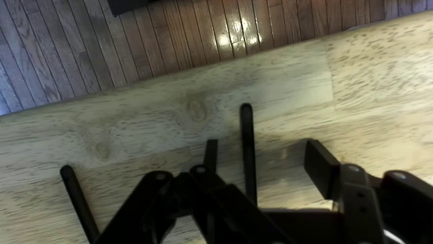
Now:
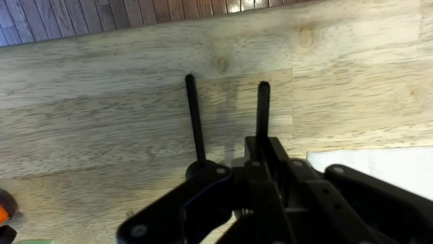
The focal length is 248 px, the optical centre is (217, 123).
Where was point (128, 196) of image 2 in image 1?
out of view
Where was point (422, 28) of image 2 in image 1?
[335, 87]
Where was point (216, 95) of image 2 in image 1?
[104, 185]
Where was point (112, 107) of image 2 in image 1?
out of view
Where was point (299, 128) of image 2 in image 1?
hidden
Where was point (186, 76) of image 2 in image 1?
[62, 167]
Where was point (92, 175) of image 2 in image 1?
out of view
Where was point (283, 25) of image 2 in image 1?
[167, 100]
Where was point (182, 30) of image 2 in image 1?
[46, 118]
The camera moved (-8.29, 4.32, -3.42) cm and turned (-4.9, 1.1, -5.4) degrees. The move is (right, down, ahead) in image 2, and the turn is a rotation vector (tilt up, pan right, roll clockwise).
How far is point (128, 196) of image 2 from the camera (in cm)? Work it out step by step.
In image 1: out of view, so can't triangulate
Depth ≈ 24.0 cm
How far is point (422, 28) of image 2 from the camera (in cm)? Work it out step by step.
In image 1: (335, 87)
Lens distortion: small
Corrected for the turn = (335, 87) rotated by (4.9, -1.1, 5.4) degrees = (335, 77)
Shift in x = 335 - 422 = -87 px
Pixels from centre = 335 - 217 = 118 px
Depth = (focal length × move right - pixels from centre × move ahead) / shift = (248 × (-8.29) - 118 × (-3.42)) / (-87) = (-2055.92 - (-403.56)) / (-87) = -1652.36 / (-87) = 19.0 cm
